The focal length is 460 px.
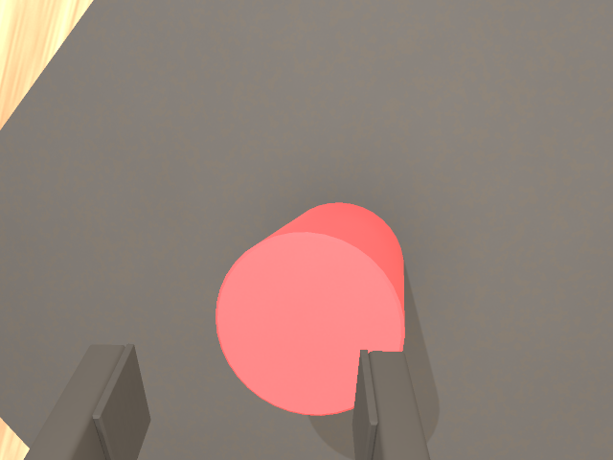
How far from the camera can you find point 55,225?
236 millimetres

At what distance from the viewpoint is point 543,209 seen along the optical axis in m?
0.188

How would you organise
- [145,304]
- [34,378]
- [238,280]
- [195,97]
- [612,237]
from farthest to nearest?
[34,378] → [145,304] → [195,97] → [612,237] → [238,280]

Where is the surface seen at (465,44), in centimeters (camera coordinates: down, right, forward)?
(-7.4, 6.3, 18.3)

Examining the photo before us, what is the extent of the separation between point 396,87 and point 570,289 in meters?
0.111

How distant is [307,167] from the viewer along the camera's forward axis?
205 mm

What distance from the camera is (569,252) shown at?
189mm

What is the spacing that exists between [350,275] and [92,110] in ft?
0.532

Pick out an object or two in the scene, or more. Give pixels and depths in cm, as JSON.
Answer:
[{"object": "cylinder", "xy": [313, 308], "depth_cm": 13.5}]

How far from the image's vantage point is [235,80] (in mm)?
204

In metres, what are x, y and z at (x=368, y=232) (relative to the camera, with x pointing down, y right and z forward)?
(0.001, 0.021, 0.158)

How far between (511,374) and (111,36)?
236 mm

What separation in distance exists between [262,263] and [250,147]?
88 mm

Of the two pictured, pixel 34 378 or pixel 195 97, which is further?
pixel 34 378

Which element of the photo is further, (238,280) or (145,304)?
(145,304)

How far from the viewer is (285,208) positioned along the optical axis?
8.27 inches

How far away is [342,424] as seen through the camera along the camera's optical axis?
8.77 inches

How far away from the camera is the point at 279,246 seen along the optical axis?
0.134m
